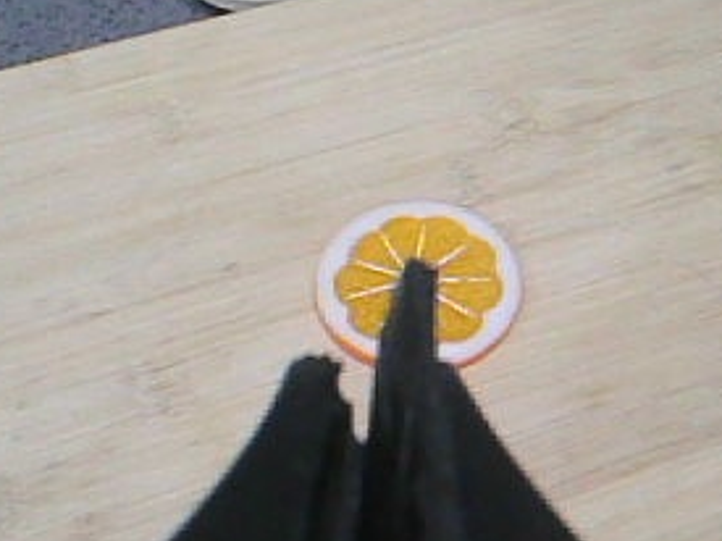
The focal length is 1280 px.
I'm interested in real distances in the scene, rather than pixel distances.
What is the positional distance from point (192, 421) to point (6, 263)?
0.08 meters

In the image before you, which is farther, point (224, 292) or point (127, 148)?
point (127, 148)

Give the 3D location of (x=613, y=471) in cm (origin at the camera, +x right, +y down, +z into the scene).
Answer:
(6.2, 4.9, 32.2)

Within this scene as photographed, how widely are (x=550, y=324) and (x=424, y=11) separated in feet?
0.44

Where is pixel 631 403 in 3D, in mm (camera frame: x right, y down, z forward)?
(70, 34, 334)

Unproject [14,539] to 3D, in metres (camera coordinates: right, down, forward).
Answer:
(-0.082, 0.063, 0.316)

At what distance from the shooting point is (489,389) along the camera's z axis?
337 mm

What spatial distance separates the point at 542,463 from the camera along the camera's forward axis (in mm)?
324

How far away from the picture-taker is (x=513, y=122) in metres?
0.40

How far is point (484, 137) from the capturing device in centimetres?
39.3

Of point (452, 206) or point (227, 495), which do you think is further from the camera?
point (452, 206)

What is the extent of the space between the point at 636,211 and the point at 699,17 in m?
0.09

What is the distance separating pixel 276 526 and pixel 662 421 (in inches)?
10.04

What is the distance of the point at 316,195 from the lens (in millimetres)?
379

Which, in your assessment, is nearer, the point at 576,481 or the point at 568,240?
the point at 576,481

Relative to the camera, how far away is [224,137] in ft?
1.30

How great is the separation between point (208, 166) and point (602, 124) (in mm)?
122

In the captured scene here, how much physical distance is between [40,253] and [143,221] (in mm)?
30

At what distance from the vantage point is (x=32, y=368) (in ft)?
1.13

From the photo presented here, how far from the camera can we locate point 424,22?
1.401 ft

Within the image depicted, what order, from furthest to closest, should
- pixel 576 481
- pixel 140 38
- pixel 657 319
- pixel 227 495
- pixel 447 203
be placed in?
pixel 140 38
pixel 447 203
pixel 657 319
pixel 576 481
pixel 227 495

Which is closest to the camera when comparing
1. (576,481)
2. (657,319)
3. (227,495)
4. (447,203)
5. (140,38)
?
(227,495)

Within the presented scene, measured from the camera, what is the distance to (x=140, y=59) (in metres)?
0.42
